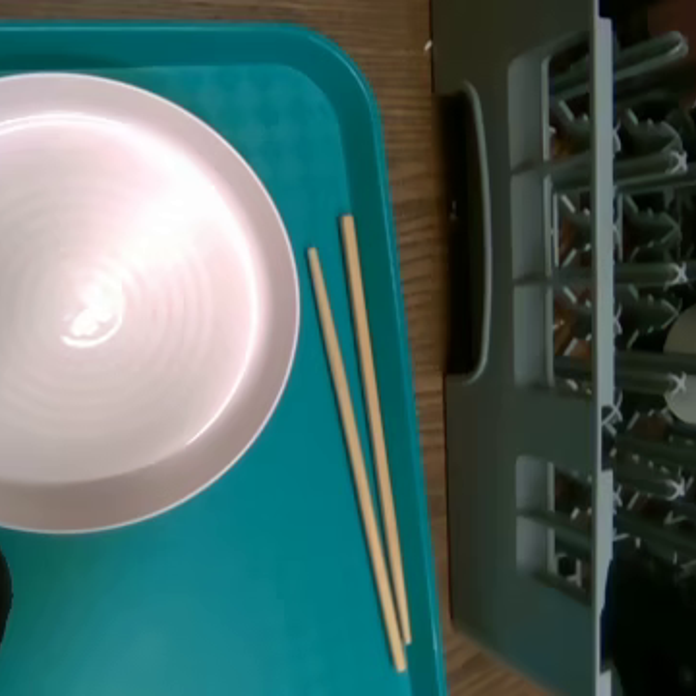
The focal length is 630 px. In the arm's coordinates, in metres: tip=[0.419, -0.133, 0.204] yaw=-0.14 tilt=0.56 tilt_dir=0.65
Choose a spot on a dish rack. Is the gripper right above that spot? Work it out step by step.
Dish rack: at (637, 209)
Going straight down, the gripper lands at: (124, 398)
Gap right in the picture ≈ 0.300 m
Gap up in the picture ≈ 0.101 m
Picture right, in the arm's axes = (cos(yaw), sin(yaw)) = (cos(-0.14), sin(-0.14)) = (0.990, -0.140)
Picture up, in the arm's axes = (-sin(yaw), cos(yaw)) = (0.140, 0.990)
Move = gap right * picture right + gap up * picture up = 0.300 * (0.990, -0.140) + 0.101 * (0.140, 0.990) = (0.311, 0.058) m
Goal = tip + move = (0.419, -0.133) + (0.311, 0.058) = (0.730, -0.075) m
Length of the move = sqrt(0.311^2 + 0.058^2) = 0.316 m
Lined up (within 0.02 m)? 0.316 >= 0.02, so no
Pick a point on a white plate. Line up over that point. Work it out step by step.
White plate: at (57, 283)
Going straight down, the gripper lands at: (124, 398)
Gap right in the picture ≈ -0.027 m
Gap up in the picture ≈ 0.050 m
Picture right, in the arm's axes = (cos(yaw), sin(yaw)) = (cos(-0.14), sin(-0.14)) = (0.990, -0.140)
Picture up, in the arm's axes = (-sin(yaw), cos(yaw)) = (0.140, 0.990)
Move = gap right * picture right + gap up * picture up = -0.027 * (0.990, -0.140) + 0.050 * (0.140, 0.990) = (-0.020, 0.053) m
Goal = tip + move = (0.419, -0.133) + (-0.020, 0.053) = (0.399, -0.080) m
Length of the move = sqrt((-0.020)^2 + 0.053^2) = 0.057 m
Lined up to begin with (within 0.02 m)? 0.057 >= 0.02, so no
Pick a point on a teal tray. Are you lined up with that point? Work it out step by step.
Teal tray: at (211, 600)
Going straight down, the gripper lands at: (124, 398)
Gap right in the picture ≈ 0.041 m
Gap up in the picture ≈ -0.103 m
Picture right, in the arm's axes = (cos(yaw), sin(yaw)) = (cos(-0.14), sin(-0.14)) = (0.990, -0.140)
Picture up, in the arm's axes = (-sin(yaw), cos(yaw)) = (0.140, 0.990)
Move = gap right * picture right + gap up * picture up = 0.041 * (0.990, -0.140) + (-0.103) * (0.140, 0.990) = (0.026, -0.108) m
Goal = tip + move = (0.419, -0.133) + (0.026, -0.108) = (0.445, -0.241) m
Length of the move = sqrt(0.026^2 + (-0.108)^2) = 0.111 m
Lined up (within 0.02 m)? 0.111 >= 0.02, so no
